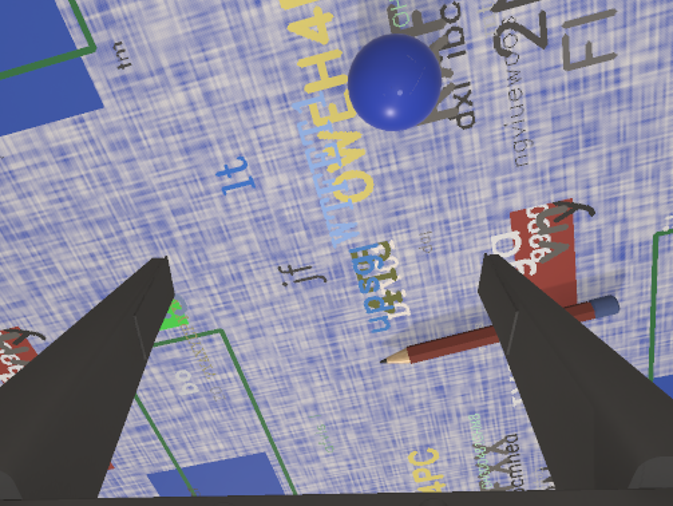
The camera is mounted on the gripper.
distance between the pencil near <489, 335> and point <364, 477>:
0.126 meters
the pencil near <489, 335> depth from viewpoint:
0.241 meters
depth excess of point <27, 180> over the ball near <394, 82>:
0.050 meters
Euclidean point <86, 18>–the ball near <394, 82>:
0.117 meters
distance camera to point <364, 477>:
0.302 meters
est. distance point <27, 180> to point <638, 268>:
0.278 meters
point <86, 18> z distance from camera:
0.178 meters
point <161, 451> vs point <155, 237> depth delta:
0.067 meters
